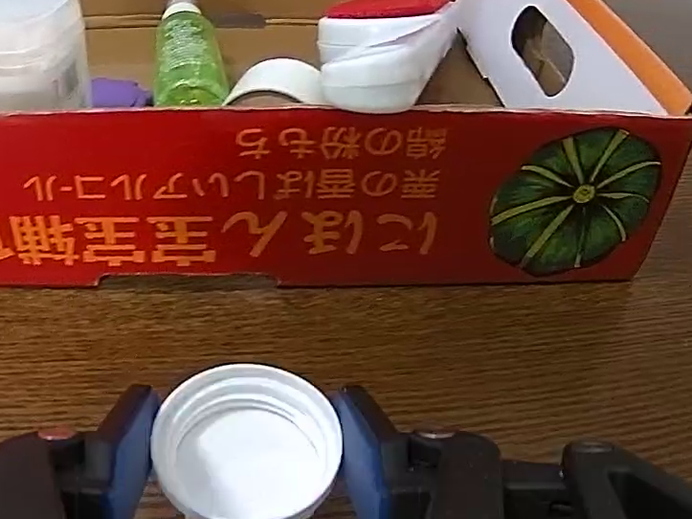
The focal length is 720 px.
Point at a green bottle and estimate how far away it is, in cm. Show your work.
Position in the image: (189, 49)
Endpoints: (155, 50), (220, 50)
Span in pixels = 220 − 155 = 65 px
Actual span ≈ 2.9 cm
Depth = focal length × actual span / span in pixels = 720 × 2.9 / 65 = 32.1 cm
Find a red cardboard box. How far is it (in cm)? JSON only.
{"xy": [206, 202], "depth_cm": 20.9}
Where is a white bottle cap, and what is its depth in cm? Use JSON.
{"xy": [246, 456], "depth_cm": 13.7}
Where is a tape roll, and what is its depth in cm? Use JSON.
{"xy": [278, 82], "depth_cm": 25.3}
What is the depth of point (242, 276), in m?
0.240
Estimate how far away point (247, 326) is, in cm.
22.4
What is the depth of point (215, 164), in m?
0.199
